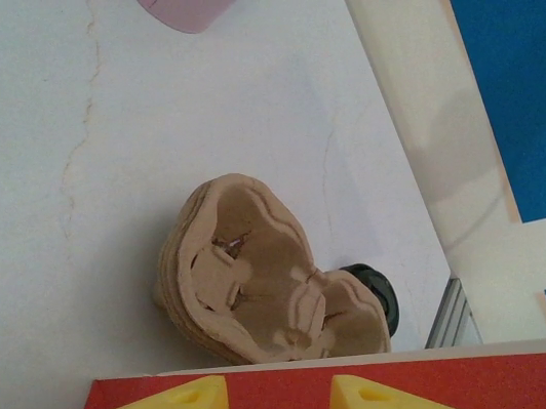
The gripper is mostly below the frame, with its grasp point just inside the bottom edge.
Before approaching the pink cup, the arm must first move 67 mm to the left and 97 mm up.
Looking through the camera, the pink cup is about 302 mm away.
